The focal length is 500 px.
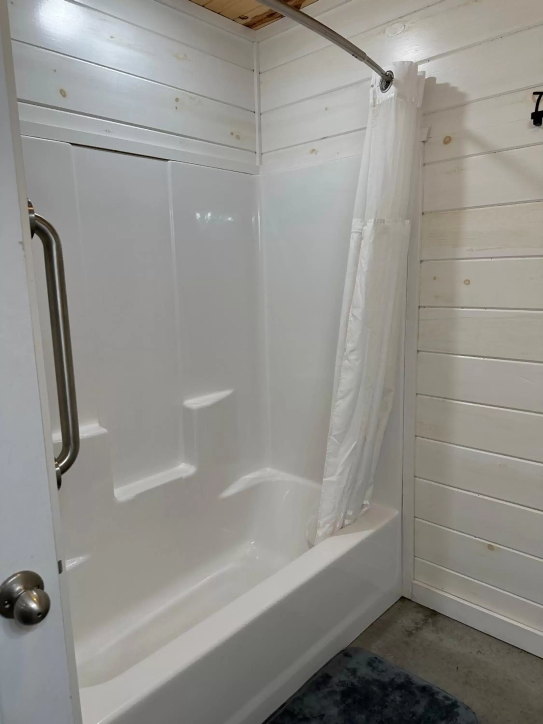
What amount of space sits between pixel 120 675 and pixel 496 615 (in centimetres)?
133

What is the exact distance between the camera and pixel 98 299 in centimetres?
177

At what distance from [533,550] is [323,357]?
3.42 ft

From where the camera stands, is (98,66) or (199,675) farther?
(98,66)

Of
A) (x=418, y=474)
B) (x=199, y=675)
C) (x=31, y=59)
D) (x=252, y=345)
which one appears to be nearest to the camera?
(x=199, y=675)

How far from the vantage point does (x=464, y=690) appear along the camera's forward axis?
5.21ft

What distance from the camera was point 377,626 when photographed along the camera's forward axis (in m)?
1.88

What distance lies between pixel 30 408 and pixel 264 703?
1.28 metres

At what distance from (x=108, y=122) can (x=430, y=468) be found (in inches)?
67.7

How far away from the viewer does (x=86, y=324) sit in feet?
5.67

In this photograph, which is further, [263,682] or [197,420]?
[197,420]

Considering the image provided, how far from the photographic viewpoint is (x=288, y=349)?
229cm

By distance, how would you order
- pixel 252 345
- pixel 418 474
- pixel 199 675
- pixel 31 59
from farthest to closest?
pixel 252 345
pixel 418 474
pixel 31 59
pixel 199 675

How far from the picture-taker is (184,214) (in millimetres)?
1993

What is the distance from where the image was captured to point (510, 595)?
176 cm

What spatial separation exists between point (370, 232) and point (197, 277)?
0.75m

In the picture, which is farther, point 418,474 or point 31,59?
point 418,474

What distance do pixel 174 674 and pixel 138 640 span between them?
0.65 metres

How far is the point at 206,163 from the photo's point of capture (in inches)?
81.0

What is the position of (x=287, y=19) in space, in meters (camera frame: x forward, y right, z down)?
(2.10, 0.07, -1.44)

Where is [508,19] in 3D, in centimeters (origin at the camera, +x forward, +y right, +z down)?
(151, 72, -103)

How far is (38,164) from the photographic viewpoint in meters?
1.57

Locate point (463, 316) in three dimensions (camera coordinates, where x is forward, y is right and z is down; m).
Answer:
(1.73, 0.67, -0.16)
